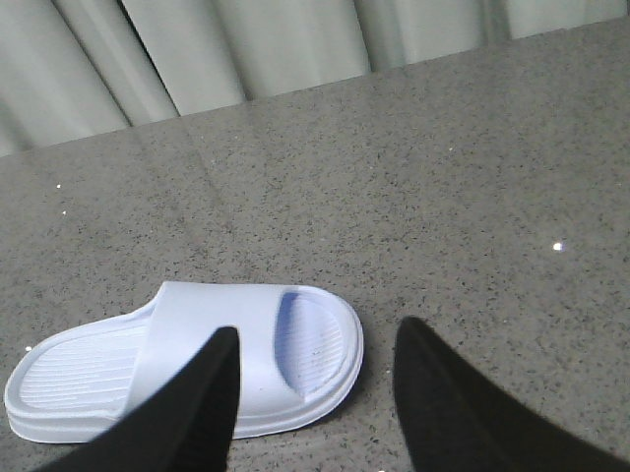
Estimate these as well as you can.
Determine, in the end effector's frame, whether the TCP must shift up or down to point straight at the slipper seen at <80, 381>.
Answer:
down
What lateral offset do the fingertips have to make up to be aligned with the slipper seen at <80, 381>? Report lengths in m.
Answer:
left by 0.152
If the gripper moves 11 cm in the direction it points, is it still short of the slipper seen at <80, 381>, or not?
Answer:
yes
